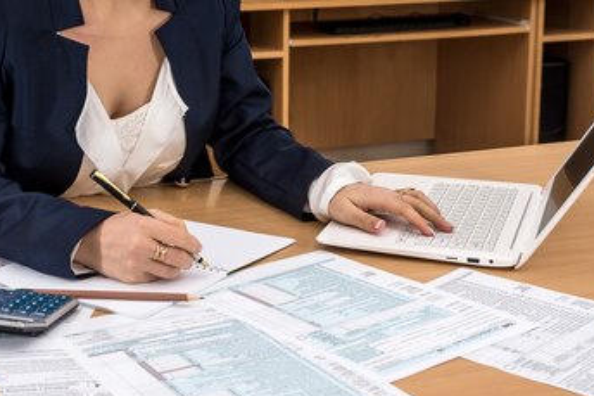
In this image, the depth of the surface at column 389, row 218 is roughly 1.95 m.
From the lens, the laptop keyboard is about 1.96 m away.
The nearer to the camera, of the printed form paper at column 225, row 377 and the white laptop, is the printed form paper.
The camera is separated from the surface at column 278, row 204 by 2.06 m.
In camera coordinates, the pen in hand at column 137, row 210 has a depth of 1.88 m.
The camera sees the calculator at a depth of 1.65 m.
